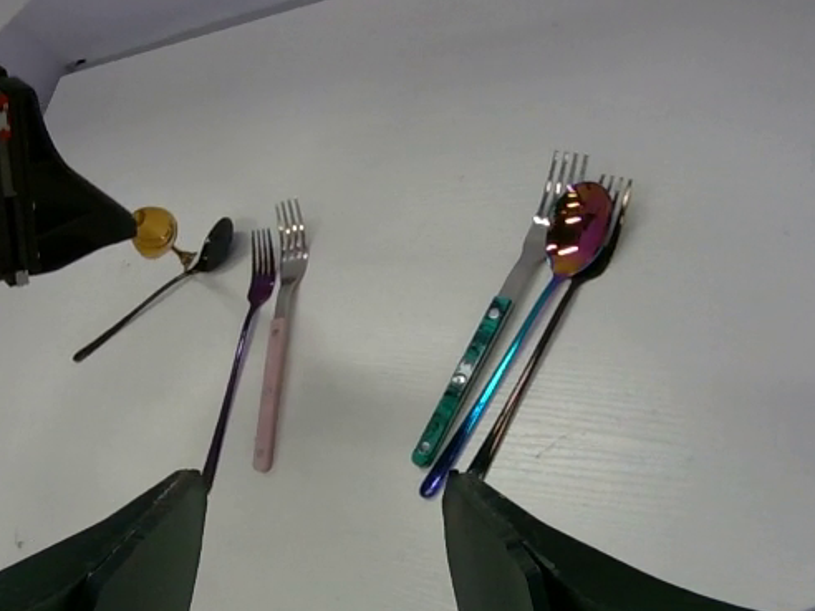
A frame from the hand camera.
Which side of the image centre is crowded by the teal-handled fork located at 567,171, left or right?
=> right
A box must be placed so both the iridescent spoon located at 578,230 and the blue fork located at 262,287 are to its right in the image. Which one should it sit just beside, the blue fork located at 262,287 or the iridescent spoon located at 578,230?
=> the blue fork
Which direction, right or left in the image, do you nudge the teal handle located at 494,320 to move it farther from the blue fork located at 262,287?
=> right
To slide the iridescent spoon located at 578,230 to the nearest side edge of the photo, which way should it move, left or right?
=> right
